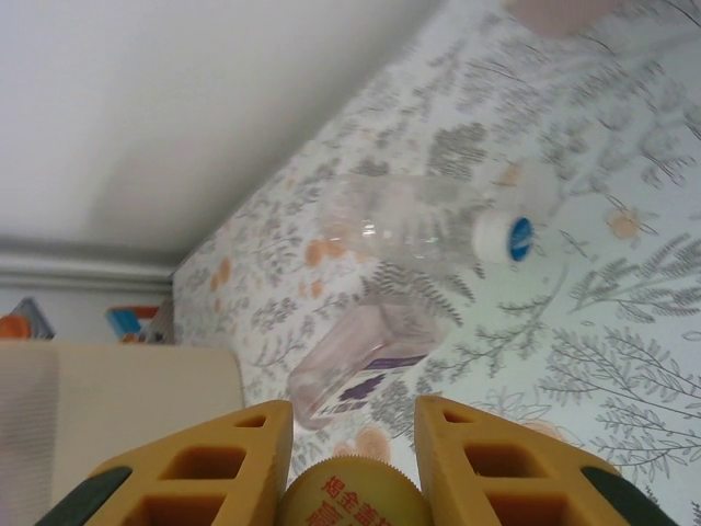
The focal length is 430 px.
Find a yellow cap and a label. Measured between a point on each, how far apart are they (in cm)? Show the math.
Yellow cap: pixel (344, 490), depth ≈ 7.2 cm
Label: pixel (380, 373), depth ≈ 30.8 cm
Offset in the image plane ≈ 4.6 cm
Depth offset = 30.8 - 7.2 = 23.6 cm
Distance = √(offset in the image plane² + depth offset²) = √(4.6² + 23.6²) = 24.0 cm
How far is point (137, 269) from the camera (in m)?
0.842
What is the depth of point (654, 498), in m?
0.207
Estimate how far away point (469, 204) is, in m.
0.306
